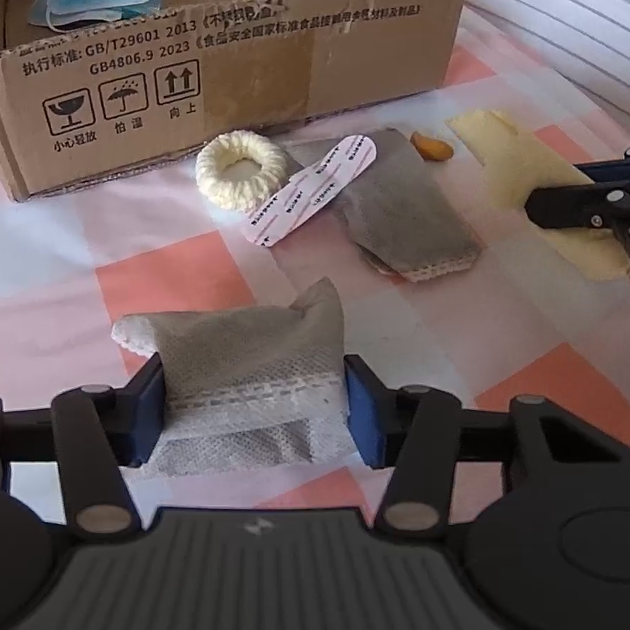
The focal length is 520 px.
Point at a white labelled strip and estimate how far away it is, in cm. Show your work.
Pixel: (313, 188)
Edges: (248, 239), (373, 140)
Apparent span = sqrt((373 - 248)^2 + (239 - 140)^2) = 159 px
Actual span: about 6.9 cm
Distance from the camera = focal length * actual span / apparent span = 520 * 6.9 / 159 = 22.6 cm
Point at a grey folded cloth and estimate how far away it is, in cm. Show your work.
Pixel: (250, 356)
Edges: (225, 310), (255, 469)
Apparent span = sqrt((255 - 225)^2 + (469 - 310)^2) = 162 px
Actual span: about 4.6 cm
Distance from the camera = focal length * actual span / apparent span = 520 * 4.6 / 162 = 14.8 cm
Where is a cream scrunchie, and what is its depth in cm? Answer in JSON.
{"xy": [241, 172], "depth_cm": 23.2}
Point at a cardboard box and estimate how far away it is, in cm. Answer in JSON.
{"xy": [208, 79], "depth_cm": 22.3}
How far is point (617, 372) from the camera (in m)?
0.18
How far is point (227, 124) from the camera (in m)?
0.25
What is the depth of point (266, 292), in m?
0.20
